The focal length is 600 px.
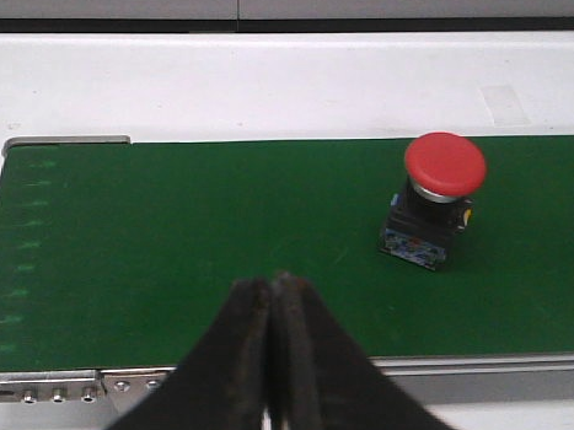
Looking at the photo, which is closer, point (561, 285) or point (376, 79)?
point (561, 285)

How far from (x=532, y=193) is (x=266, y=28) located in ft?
0.98

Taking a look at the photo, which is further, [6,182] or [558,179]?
[558,179]

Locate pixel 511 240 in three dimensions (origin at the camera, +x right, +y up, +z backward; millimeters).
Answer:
(129, -14, -352)

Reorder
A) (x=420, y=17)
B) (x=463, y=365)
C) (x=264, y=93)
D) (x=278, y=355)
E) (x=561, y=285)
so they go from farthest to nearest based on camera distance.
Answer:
(x=420, y=17) → (x=264, y=93) → (x=561, y=285) → (x=463, y=365) → (x=278, y=355)

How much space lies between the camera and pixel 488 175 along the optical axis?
0.38 metres

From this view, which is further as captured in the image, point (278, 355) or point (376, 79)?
point (376, 79)

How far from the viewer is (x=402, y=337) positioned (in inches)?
12.37

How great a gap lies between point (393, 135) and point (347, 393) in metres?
0.43

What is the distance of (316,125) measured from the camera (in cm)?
49.1

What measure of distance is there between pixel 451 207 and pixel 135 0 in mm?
359

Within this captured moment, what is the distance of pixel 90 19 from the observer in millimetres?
539

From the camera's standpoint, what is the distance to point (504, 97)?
52.4cm

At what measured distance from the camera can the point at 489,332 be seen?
319 mm

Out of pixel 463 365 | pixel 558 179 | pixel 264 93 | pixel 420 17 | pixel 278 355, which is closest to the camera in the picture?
pixel 278 355

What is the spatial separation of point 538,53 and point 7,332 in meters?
0.50

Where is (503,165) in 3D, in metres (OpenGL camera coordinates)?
(0.136, 0.032, -0.384)

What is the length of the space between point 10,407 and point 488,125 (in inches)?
15.88

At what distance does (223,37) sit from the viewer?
548 millimetres

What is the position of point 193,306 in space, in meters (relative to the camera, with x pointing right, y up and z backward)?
(-0.049, -0.048, -0.319)

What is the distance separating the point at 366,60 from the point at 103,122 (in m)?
0.24

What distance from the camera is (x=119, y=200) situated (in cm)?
35.5

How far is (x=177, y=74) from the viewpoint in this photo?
516 mm
